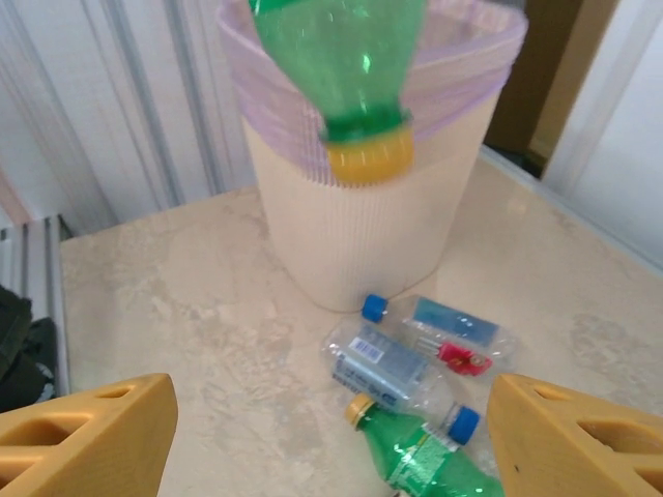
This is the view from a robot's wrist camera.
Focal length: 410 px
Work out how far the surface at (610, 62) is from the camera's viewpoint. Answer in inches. Roughly 23.7 inches
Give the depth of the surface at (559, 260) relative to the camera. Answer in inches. Roughly 22.1 inches
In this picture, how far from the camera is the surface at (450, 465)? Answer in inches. Roughly 12.7 inches
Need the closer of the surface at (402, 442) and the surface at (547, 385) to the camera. The surface at (547, 385)
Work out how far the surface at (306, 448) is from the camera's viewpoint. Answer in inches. Roughly 15.3 inches
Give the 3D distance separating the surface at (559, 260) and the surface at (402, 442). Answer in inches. Roughly 14.6 inches
